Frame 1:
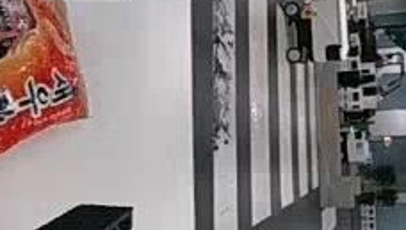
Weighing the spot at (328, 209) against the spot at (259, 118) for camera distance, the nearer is the spot at (259, 118).
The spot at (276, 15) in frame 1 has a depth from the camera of 4.17m.
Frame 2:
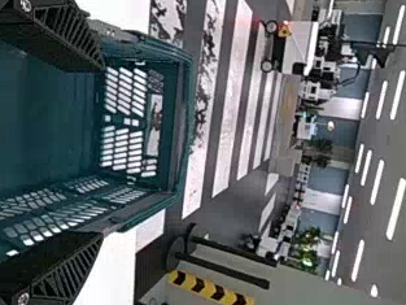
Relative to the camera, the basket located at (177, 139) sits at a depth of 0.38m.
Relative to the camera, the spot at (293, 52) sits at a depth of 3.93m.
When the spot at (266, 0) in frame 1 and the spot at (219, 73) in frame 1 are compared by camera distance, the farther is the spot at (266, 0) in frame 1.
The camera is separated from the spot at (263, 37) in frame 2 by 4.04m.
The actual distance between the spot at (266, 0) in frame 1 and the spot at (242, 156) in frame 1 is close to 1.69m.
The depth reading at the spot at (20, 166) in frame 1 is 0.36m.
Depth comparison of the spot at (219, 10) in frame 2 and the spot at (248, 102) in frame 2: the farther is the spot at (248, 102) in frame 2.
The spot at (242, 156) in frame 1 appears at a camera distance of 3.00m.
